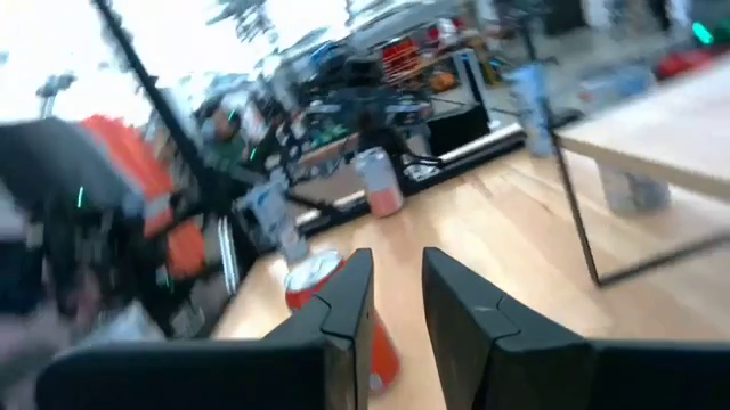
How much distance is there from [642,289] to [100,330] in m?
0.45

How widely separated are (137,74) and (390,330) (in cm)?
61.4

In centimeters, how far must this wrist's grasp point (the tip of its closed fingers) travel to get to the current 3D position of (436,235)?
44.9

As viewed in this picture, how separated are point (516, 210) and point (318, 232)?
0.42 meters

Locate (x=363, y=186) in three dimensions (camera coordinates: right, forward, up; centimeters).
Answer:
(-0.4, 69.5, 3.5)

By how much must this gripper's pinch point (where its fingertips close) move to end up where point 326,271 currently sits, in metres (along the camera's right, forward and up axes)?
(-0.041, 0.188, -0.035)

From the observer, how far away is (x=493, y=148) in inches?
30.25

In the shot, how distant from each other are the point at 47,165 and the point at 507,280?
287.1cm

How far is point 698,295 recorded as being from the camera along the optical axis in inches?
10.81

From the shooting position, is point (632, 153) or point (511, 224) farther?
point (511, 224)

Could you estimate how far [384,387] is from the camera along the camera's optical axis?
0.32 metres

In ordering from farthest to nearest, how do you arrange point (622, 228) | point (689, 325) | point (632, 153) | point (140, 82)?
point (140, 82), point (622, 228), point (689, 325), point (632, 153)

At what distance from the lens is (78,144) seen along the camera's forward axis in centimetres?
244.5

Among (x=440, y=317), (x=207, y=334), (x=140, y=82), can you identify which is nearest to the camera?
(x=440, y=317)

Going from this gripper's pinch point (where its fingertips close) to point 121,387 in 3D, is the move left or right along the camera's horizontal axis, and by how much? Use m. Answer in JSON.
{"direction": "left", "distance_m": 0.034}

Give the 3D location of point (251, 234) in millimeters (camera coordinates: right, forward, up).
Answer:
(-250, 817, -65)

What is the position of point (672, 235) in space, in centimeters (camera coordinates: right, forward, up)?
(28.4, 34.1, -2.8)

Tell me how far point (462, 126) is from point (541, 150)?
2.18 metres

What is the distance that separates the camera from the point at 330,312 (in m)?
0.07

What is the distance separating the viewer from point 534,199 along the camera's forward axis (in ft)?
1.68

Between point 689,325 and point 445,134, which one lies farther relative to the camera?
point 445,134

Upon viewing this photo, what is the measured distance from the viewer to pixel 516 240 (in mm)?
442

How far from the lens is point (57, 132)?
2374 mm

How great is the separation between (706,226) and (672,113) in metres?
0.17

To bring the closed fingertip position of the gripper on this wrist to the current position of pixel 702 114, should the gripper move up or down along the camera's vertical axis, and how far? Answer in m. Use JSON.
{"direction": "up", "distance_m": 0.070}

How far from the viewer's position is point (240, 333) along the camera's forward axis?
53.0 centimetres

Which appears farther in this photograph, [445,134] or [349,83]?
[445,134]
